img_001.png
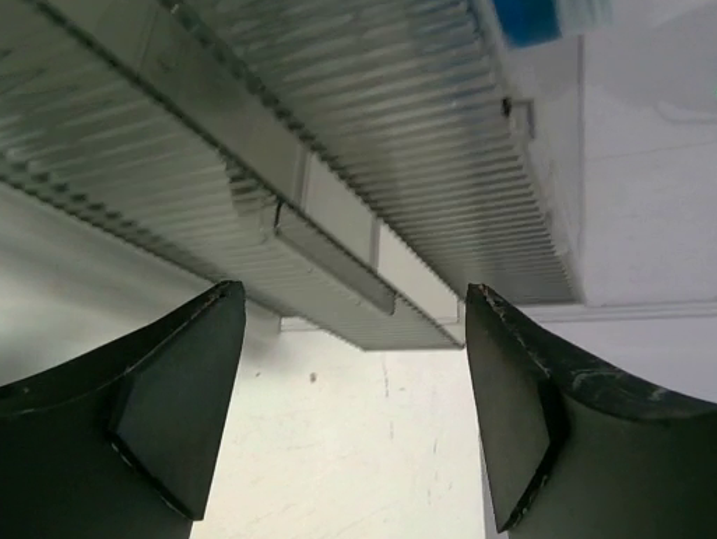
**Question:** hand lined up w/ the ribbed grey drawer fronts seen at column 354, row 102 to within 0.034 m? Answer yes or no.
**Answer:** no

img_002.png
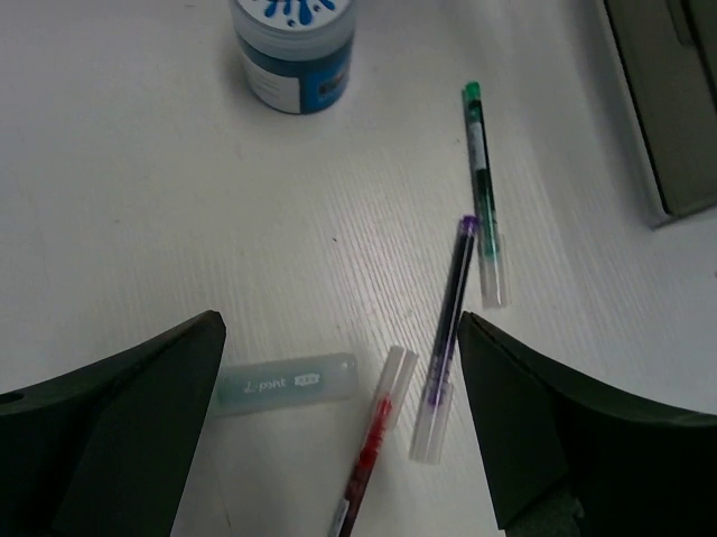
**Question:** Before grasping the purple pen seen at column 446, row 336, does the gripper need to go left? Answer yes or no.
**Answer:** no

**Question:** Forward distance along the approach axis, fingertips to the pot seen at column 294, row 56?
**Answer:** Approximately 0.136 m.

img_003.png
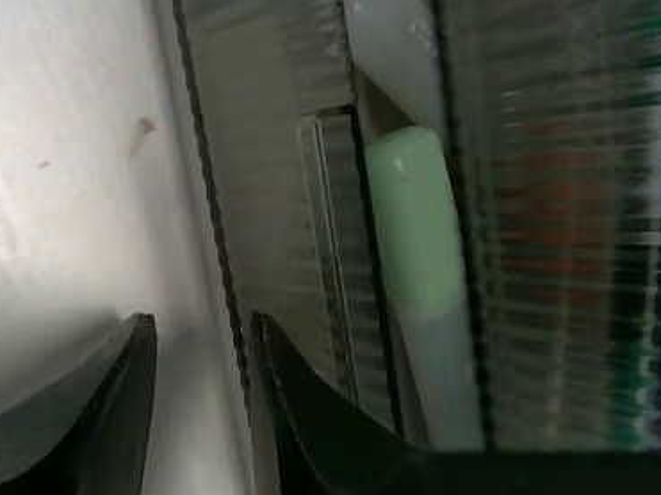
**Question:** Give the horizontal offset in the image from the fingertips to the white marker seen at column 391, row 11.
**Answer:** 0.033 m right, approximately.

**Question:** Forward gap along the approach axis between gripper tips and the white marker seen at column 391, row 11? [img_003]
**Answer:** Looks like 0.025 m.

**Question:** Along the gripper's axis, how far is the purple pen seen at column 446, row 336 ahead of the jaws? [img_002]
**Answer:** Close to 0.048 m.

